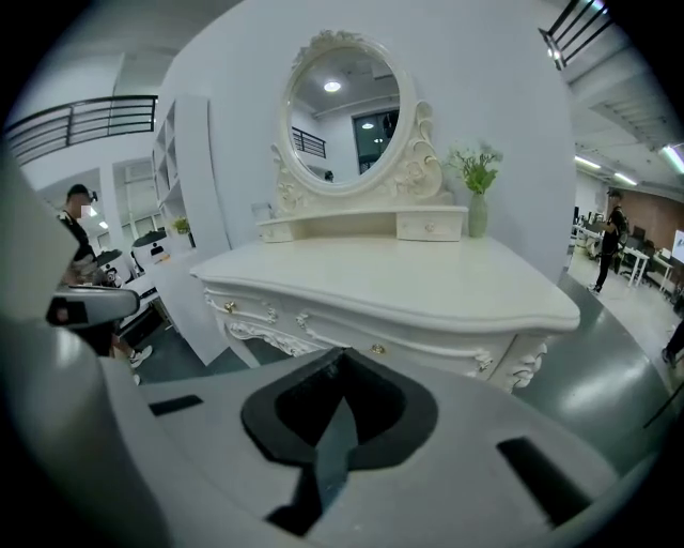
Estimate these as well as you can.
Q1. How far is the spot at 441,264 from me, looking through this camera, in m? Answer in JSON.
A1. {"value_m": 0.264}

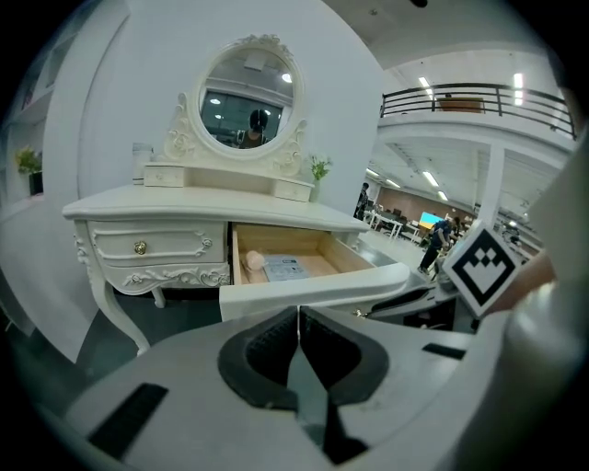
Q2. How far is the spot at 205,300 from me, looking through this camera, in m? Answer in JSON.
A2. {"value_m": 0.799}

